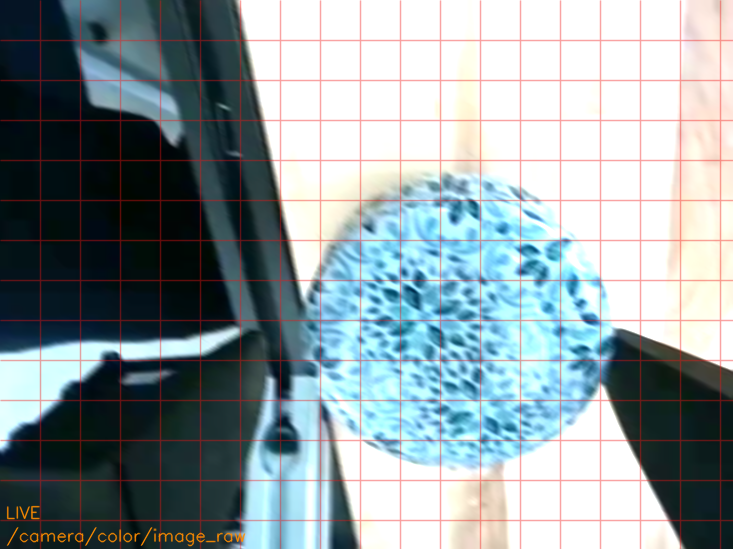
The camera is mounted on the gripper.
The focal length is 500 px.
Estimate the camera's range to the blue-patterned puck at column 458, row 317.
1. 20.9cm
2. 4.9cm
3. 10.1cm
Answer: 3
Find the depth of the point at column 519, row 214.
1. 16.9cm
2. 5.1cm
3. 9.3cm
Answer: 3
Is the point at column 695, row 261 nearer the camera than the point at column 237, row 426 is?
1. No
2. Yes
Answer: 1
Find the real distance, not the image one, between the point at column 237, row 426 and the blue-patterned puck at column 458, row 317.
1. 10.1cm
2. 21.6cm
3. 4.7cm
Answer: 3
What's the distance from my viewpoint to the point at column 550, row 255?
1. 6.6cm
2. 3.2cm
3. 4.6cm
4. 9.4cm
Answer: 4
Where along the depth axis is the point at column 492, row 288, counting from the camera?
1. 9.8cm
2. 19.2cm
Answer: 1
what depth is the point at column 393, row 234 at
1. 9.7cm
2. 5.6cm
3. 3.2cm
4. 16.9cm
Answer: 1
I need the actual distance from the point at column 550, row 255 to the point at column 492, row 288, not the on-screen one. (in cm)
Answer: 1.3cm
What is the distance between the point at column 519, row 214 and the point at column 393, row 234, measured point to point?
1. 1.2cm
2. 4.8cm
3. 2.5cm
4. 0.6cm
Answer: 3
